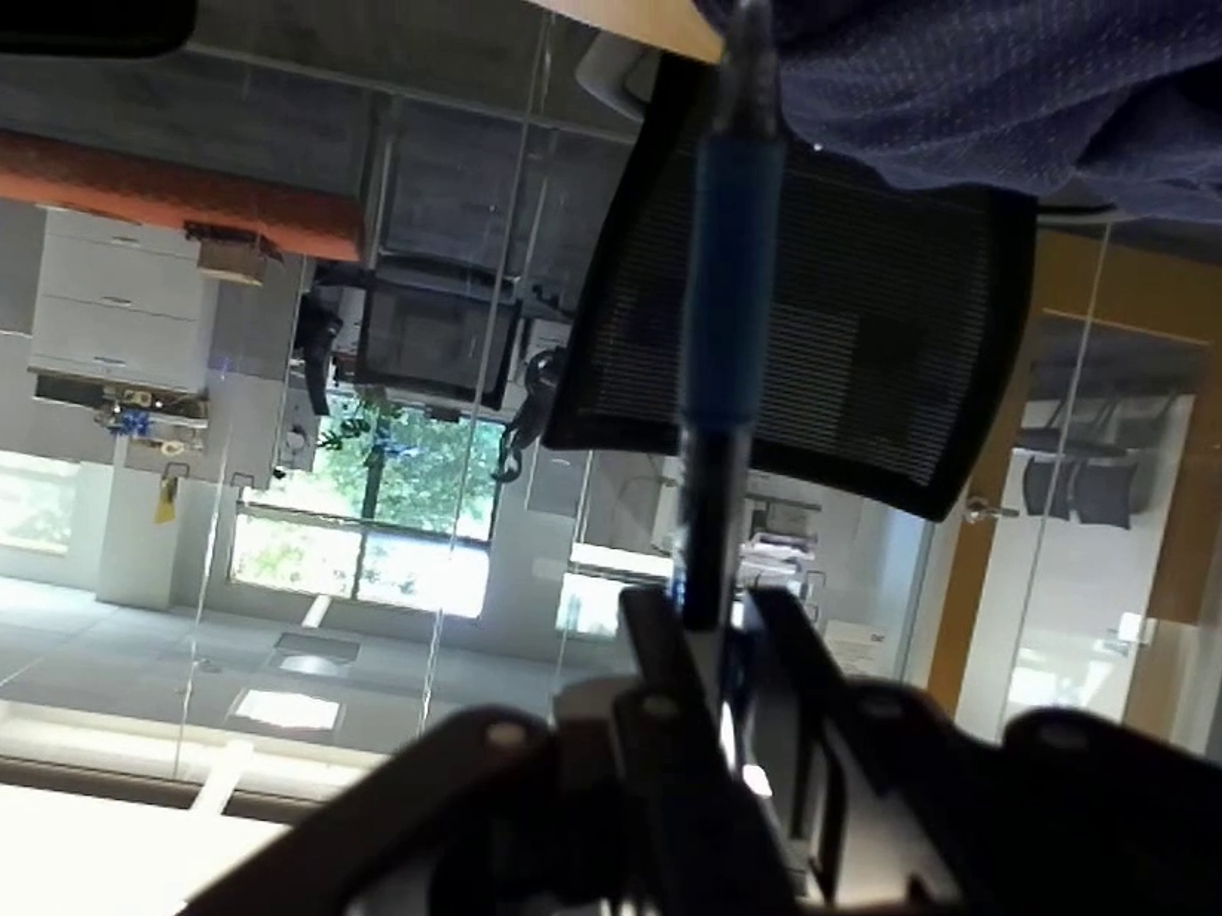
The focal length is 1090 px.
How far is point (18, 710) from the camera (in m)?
4.30
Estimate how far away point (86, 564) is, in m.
5.43
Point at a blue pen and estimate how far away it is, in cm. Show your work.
Pixel: (710, 524)
Edges: (682, 348), (765, 355)
Size in the image = √((765 - 682)² + (355 - 348)²) = 83 px
True size ≈ 1.2 cm
Distance from the camera = focal length · true size / size in the image = 1090 · 1.2 / 83 = 15.8 cm
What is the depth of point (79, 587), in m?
5.50
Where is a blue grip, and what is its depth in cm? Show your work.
Pixel: (737, 257)
Edges: (689, 281), (772, 288)
Size in the image = √((772 - 689)² + (288 - 281)²) = 83 px
True size ≈ 1.2 cm
Distance from the camera = focal length · true size / size in the image = 1090 · 1.2 / 83 = 15.8 cm
